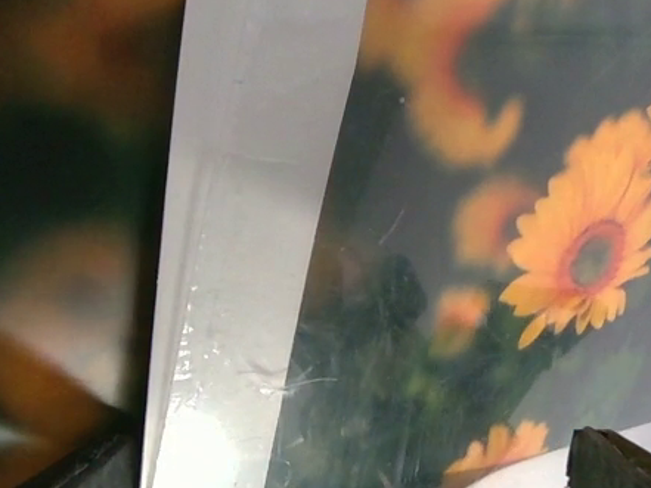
[request] What depth would a depth sensor at the camera report for the spot at [628, 270] (centimeters)? A rough figure will do.
[reply] About 16 cm.
[request] How far does the camera sit from the spot at [139, 325] (centimeters)? A rough figure will do.
[reply] The spot at [139, 325] sits about 9 cm away.
[request] Guess how far the spot at [140, 164] is from the lens. In centimeters, please. A rough figure will do.
[reply] About 8 cm from the camera.
[request] What's the depth to the spot at [295, 14] (centimeters)? A rough figure will do.
[reply] It's roughly 9 cm from the lens.
[request] Give the depth of the spot at [301, 148] relative to the camera. In centimeters, please. A rough figure will do.
[reply] Its depth is about 9 cm.
[request] Tell me how far into the scene the spot at [448, 75] sits, measured from the camera. In centimeters, please. A rough figure will do.
[reply] Looks like 10 cm.
[request] If you stretched a string from the spot at [628, 270] straight to the spot at [92, 438], how long would it be (centimeters)? A rough figure will do.
[reply] That's roughly 14 cm.
[request] Would you say the spot at [92, 438] lies more than 22 cm from where the camera is?
[reply] No.
